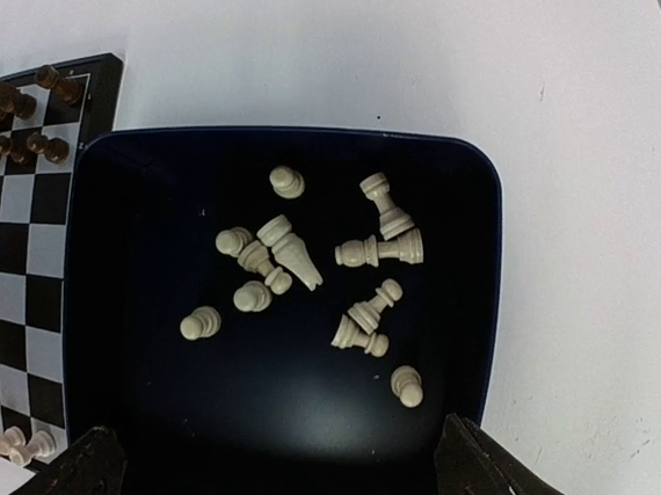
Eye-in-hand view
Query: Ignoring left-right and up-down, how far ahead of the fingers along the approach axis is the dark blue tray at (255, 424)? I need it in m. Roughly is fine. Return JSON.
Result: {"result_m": 0.08}
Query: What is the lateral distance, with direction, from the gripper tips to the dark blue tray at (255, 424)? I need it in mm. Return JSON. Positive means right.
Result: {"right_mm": -13}
